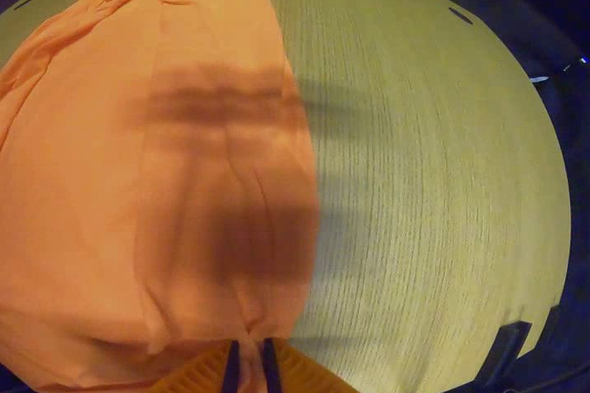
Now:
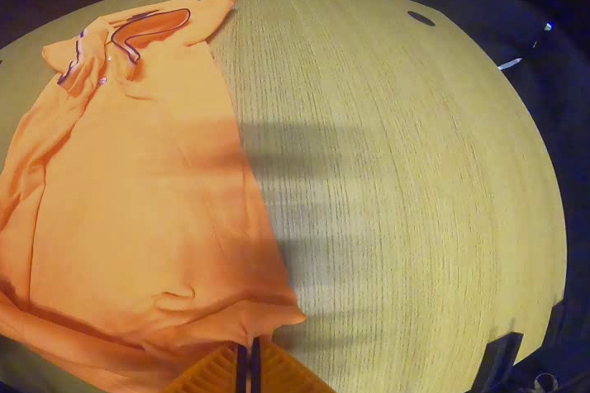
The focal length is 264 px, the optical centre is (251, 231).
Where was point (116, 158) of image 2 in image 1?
[137, 47]
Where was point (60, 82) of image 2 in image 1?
out of view
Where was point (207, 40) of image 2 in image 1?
out of view
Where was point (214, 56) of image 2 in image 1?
out of view
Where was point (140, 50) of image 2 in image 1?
out of view
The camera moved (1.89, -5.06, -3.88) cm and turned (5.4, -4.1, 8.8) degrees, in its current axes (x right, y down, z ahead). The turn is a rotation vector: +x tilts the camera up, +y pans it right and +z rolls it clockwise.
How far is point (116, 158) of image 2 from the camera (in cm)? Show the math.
Same point in image 1: (137, 47)
Lens distortion: too large to triangulate
Estimated depth: about 17.9 cm
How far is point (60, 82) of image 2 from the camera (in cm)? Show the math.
Same point in image 1: out of view, so can't triangulate
Estimated depth: about 15.9 cm
